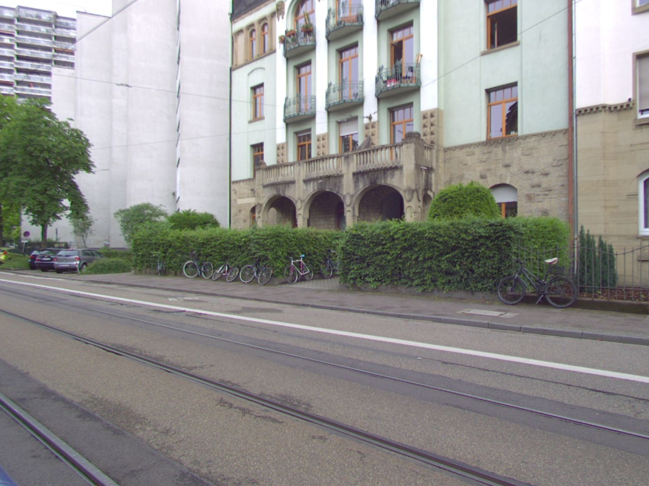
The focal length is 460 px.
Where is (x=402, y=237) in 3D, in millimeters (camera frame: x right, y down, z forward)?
(2210, -158, 12731)

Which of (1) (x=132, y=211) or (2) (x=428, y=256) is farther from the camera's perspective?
(1) (x=132, y=211)

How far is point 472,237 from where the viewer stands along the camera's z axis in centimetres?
1139

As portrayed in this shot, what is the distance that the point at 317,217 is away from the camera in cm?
2289

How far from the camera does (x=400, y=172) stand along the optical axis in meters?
17.7

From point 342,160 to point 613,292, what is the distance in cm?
1215

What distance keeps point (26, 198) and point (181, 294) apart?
24673 millimetres

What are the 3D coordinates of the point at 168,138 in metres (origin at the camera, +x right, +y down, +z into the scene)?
(-13.37, -8.81, 40.28)

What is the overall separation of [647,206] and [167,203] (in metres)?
35.3

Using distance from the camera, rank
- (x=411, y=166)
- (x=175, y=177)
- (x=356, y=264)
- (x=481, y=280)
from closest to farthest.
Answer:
(x=481, y=280), (x=356, y=264), (x=411, y=166), (x=175, y=177)

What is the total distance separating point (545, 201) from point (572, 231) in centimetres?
339

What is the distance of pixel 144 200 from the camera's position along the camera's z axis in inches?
1558

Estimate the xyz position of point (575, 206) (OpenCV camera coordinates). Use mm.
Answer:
(8472, -1187, 15001)

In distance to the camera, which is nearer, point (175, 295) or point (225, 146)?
point (175, 295)

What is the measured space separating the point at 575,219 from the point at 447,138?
592 cm

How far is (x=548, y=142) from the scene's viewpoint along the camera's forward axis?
15.7m

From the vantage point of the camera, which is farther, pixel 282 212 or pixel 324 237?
pixel 282 212

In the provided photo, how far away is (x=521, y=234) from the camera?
10.8m

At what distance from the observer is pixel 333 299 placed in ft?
39.5

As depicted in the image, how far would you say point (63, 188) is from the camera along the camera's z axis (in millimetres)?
39662

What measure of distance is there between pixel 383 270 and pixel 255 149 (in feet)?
56.0

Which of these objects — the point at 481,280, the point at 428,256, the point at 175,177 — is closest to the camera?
the point at 481,280

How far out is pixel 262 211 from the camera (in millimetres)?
23690
